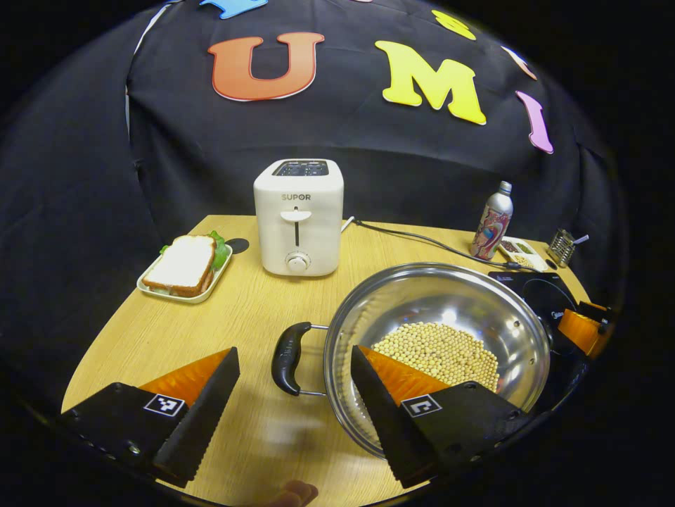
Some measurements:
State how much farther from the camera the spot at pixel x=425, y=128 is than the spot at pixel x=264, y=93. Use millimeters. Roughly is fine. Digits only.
94

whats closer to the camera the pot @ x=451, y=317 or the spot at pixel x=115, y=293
pot @ x=451, y=317

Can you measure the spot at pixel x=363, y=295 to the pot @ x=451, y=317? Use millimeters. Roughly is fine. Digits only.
139

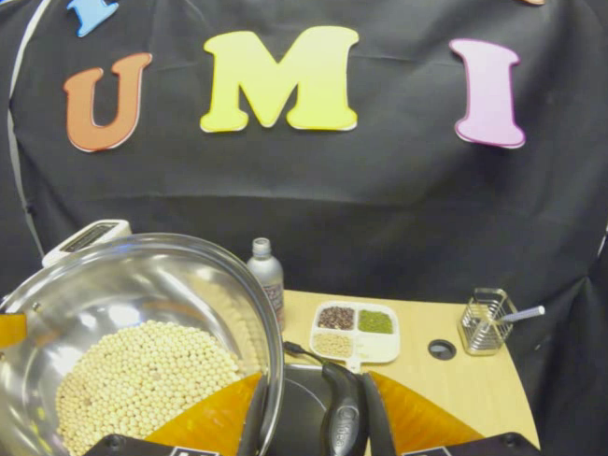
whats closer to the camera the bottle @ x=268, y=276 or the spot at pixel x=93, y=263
spot at pixel x=93, y=263

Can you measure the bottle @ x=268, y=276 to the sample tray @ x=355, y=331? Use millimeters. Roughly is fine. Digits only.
195

